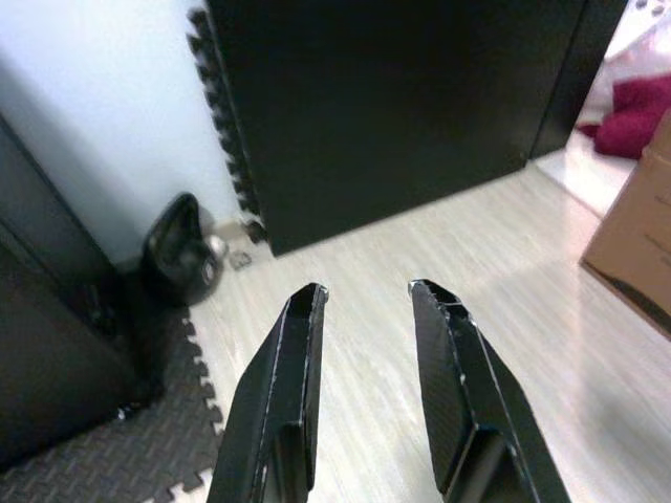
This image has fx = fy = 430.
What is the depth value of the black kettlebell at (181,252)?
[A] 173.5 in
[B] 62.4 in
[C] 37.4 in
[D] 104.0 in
C
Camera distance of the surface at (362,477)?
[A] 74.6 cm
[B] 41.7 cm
A
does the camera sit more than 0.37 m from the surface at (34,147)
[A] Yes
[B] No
A
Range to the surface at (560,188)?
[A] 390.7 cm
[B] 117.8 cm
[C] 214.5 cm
B
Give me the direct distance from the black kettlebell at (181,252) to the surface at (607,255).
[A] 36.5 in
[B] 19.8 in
A
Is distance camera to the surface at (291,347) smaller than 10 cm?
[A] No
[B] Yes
B
